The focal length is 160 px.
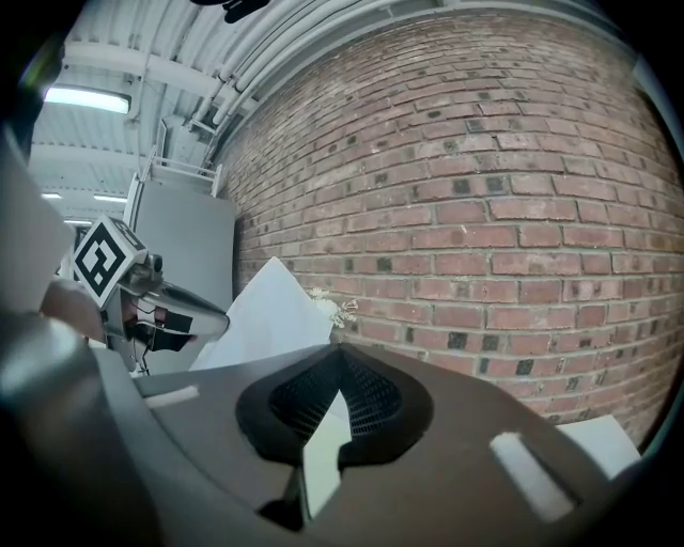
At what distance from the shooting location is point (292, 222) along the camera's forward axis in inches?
23.15

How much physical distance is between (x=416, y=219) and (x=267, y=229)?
0.615 metres

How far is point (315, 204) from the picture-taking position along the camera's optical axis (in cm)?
52.3

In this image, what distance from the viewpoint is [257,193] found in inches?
29.89

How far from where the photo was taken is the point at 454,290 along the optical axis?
1.009 feet

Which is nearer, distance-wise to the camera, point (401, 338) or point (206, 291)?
point (401, 338)

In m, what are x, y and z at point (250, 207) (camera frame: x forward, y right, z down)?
(0.791, -0.508, -0.340)

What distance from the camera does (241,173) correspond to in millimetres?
919

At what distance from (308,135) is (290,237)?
0.451m

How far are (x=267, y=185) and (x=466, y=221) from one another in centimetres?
82.0

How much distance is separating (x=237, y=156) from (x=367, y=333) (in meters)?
1.536

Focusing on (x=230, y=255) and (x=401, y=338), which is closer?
(x=401, y=338)

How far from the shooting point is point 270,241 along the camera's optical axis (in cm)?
66.6

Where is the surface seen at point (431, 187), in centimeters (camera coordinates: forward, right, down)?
(33.0, 21.1, -19.4)

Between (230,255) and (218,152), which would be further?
(218,152)

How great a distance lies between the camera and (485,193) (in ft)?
0.864

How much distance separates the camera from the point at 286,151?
632 mm
